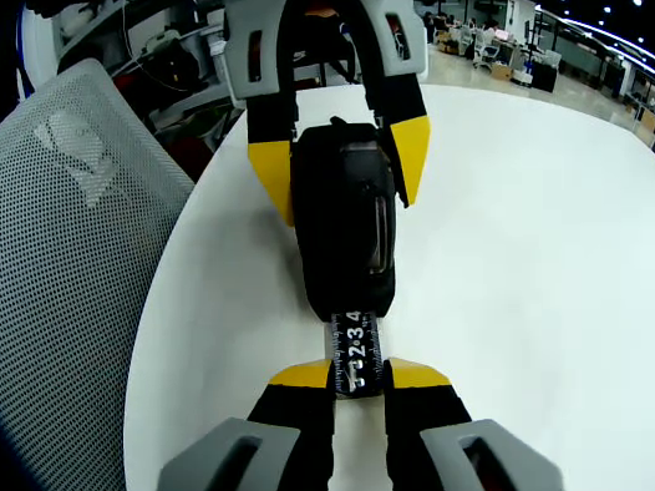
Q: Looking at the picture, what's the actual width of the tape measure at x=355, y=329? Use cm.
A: 2.2 cm
